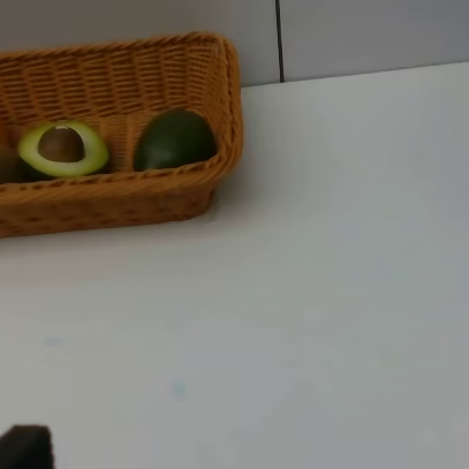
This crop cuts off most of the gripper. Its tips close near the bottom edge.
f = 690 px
Q1. how far sideways is the tan basket seen at <65, 202> from the tool tip
(in meters) Leave out the unit. Use signs: + is right.
A1. -0.134

Q2. What is the projected distance from the fingertips to the tan basket seen at <65, 202> along the approach direction? (in meters) Leave out the unit.
A2. 0.362

